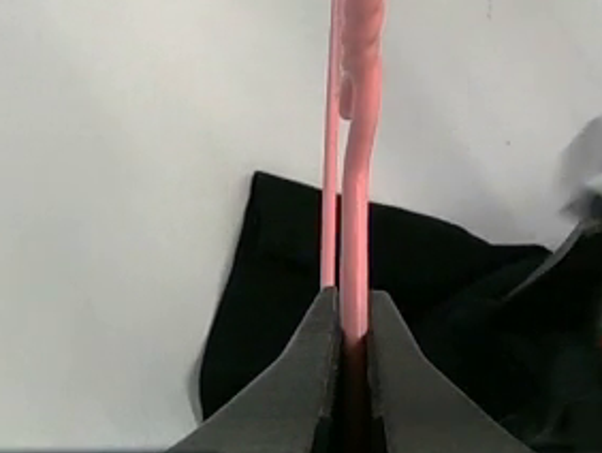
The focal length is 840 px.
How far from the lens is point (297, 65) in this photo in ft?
1.990

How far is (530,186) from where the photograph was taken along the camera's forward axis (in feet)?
2.116

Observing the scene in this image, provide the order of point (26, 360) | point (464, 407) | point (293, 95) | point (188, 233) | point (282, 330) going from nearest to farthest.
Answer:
point (464, 407)
point (282, 330)
point (26, 360)
point (188, 233)
point (293, 95)

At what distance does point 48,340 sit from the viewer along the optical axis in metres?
0.477

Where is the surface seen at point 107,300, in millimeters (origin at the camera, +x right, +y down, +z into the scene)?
(-112, 43, 497)

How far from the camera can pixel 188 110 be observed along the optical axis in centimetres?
56.1

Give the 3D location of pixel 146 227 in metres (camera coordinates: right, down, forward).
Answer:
(-0.094, 0.000, 0.521)

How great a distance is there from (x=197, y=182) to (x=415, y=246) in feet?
0.512

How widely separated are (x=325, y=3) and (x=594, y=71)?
25.9 centimetres

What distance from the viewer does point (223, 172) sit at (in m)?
0.554

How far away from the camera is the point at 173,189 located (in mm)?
537

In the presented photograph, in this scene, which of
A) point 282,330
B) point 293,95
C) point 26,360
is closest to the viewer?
point 282,330

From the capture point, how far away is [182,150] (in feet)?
1.802

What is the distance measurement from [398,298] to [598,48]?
0.342 metres

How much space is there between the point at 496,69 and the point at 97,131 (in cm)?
33.2

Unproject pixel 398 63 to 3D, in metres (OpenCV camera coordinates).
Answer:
(0.076, -0.127, 0.642)

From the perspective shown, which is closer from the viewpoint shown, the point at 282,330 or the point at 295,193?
the point at 282,330

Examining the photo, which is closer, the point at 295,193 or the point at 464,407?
the point at 464,407

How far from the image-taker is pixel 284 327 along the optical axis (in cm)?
12.4

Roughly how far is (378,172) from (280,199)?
85 mm

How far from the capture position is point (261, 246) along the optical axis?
1.752 feet

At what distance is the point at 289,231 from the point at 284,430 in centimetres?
45.7
